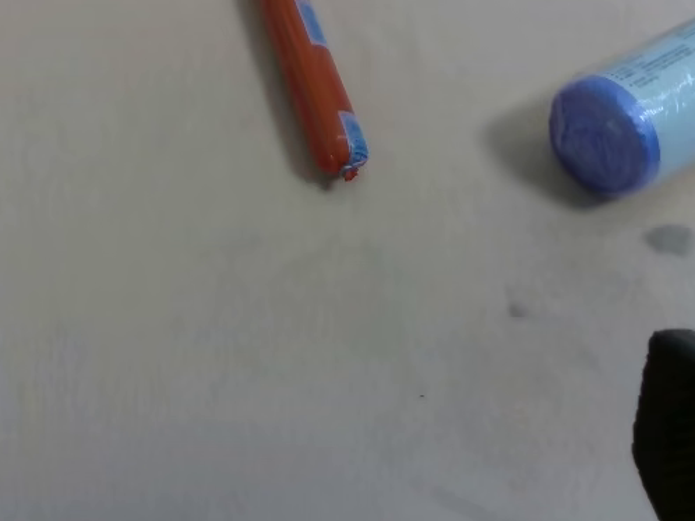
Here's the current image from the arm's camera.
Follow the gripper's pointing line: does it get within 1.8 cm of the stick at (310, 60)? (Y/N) N.
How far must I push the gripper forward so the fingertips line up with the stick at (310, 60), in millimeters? 350
